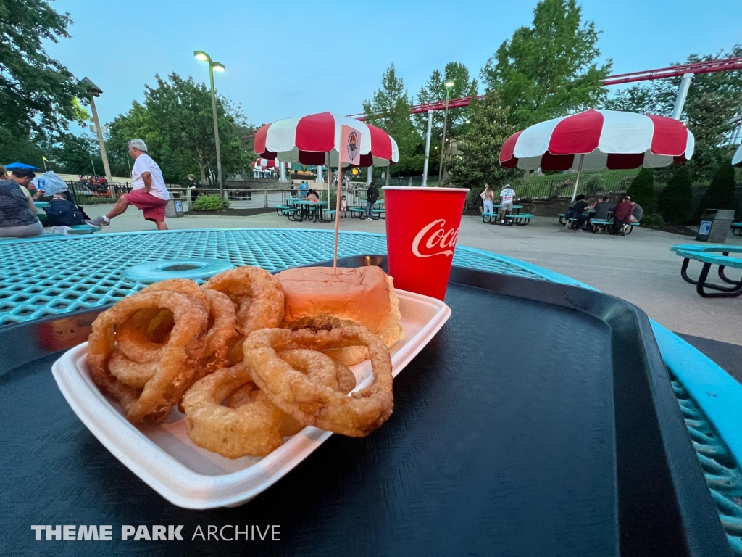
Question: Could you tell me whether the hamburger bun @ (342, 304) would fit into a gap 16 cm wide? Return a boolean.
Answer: true

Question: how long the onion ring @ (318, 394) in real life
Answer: 8.0 cm

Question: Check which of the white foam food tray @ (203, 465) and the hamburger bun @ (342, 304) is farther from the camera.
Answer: the hamburger bun

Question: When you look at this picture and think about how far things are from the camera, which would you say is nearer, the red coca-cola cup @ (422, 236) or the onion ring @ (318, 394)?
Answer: the onion ring

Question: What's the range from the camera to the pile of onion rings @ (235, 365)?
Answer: 23.9 cm

